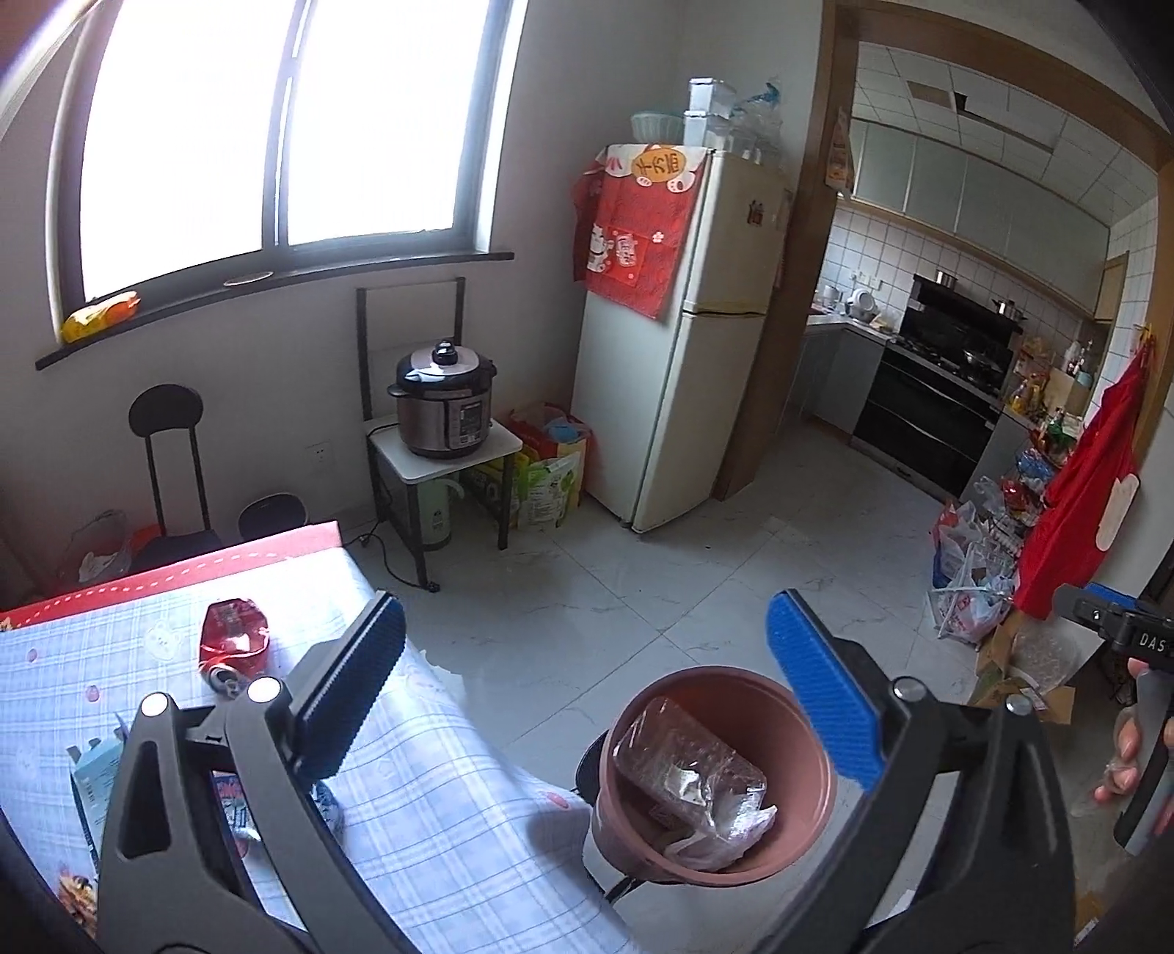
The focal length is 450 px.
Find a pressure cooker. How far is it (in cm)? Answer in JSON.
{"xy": [445, 401], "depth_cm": 107.9}
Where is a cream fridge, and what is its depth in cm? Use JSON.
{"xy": [698, 346], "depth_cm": 131.3}
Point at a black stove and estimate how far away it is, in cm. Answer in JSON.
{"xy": [947, 382], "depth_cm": 207.8}
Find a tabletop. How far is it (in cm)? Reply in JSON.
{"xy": [456, 808], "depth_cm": 25.6}
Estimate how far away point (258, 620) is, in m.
0.341
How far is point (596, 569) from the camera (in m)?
1.528
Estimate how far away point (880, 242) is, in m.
2.513
